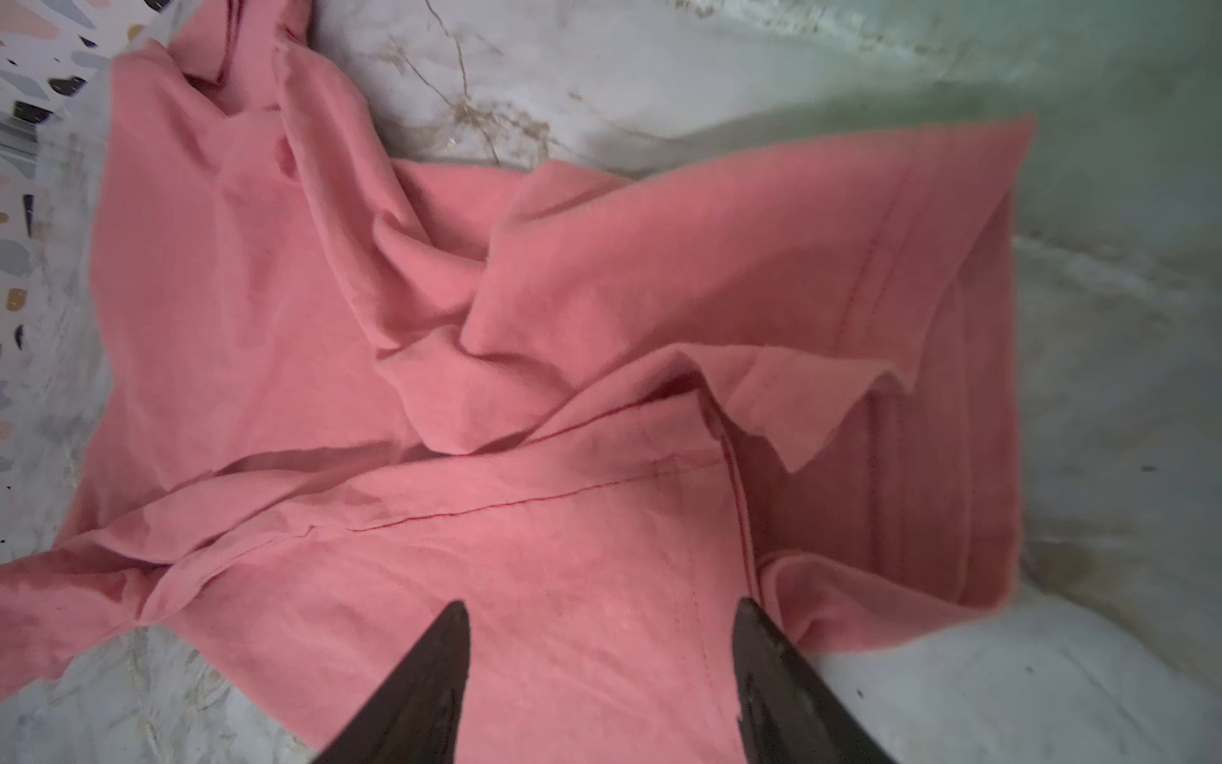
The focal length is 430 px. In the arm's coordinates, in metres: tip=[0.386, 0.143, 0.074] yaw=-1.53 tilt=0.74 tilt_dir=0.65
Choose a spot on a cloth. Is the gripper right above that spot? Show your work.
Cloth: at (566, 396)
Where the gripper would land: (660, 569)
Error right in the image ≈ -0.024 m
Error up in the image ≈ 0.049 m
Image right, in the arm's axes = (cos(yaw), sin(yaw)) = (cos(-1.53), sin(-1.53)) = (0.041, -0.999)
Image up, in the arm's axes = (-sin(yaw), cos(yaw)) = (0.999, 0.041)
Move = error right * image right + error up * image up = -0.024 * (0.041, -0.999) + 0.049 * (0.999, 0.041) = (0.048, 0.026) m
Goal = tip + move = (0.386, 0.143) + (0.048, 0.026) = (0.434, 0.169) m
Distance to move = sqrt(0.048^2 + 0.026^2) = 0.055 m
Lined up (within 0.02 m)? 0.055 >= 0.02, so no
